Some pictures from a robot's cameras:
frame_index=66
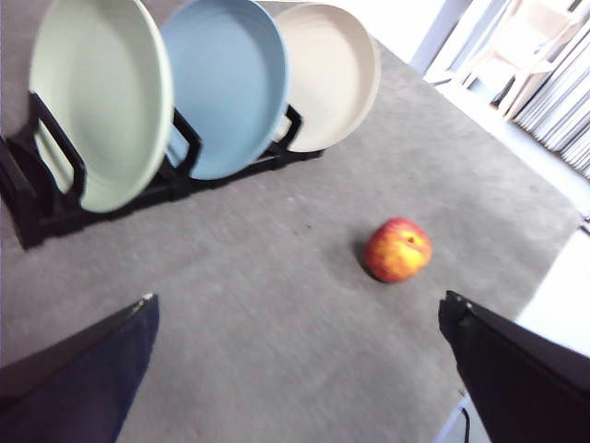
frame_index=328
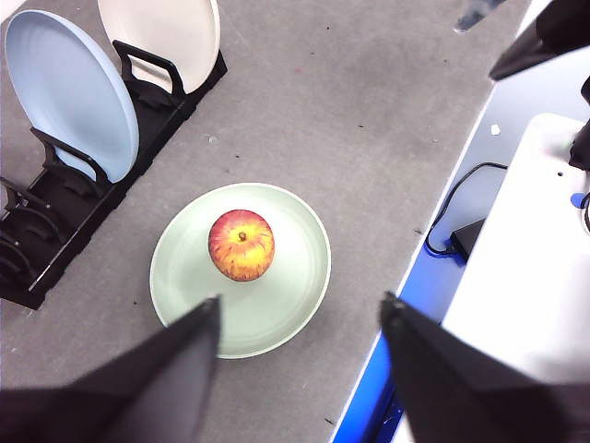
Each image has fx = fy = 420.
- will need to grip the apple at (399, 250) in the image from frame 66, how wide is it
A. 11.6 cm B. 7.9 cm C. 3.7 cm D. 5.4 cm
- B. 7.9 cm
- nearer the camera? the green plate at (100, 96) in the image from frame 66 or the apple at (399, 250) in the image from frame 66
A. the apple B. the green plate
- B. the green plate
